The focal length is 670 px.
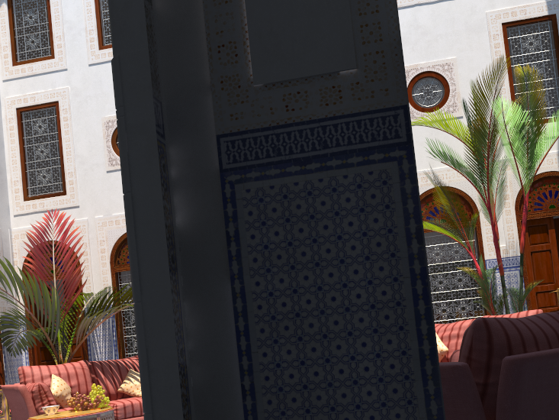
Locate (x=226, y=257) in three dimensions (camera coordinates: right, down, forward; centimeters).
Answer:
(-13, 12, 167)

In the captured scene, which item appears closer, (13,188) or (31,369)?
(31,369)

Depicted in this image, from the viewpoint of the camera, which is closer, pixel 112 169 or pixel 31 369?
pixel 31 369

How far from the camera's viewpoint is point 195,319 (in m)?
1.65

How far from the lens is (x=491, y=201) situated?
5.21 meters

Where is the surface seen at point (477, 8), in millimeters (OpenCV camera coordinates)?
(1818, -1826, 6383)

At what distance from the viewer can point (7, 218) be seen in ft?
22.7

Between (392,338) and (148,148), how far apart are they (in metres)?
0.69

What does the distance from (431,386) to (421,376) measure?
0.03 meters

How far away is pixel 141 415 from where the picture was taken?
5161 millimetres

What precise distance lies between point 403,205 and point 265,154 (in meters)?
0.36

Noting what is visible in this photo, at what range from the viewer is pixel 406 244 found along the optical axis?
5.15 ft

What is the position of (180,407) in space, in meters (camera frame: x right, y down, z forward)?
(-0.20, 0.40, 1.32)

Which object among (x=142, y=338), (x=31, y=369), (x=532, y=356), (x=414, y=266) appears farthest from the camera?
(x=31, y=369)

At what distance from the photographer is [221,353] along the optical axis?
64.0 inches

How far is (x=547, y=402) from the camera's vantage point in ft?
6.88

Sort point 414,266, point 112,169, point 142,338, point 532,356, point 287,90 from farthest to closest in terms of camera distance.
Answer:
point 112,169
point 532,356
point 287,90
point 414,266
point 142,338

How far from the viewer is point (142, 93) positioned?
1.45 metres

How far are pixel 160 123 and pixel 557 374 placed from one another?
1476 millimetres

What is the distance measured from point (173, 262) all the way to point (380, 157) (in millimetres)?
564

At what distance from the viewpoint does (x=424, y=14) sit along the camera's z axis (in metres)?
6.47

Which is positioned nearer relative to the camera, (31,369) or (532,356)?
(532,356)

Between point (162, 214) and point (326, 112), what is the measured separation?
50 cm
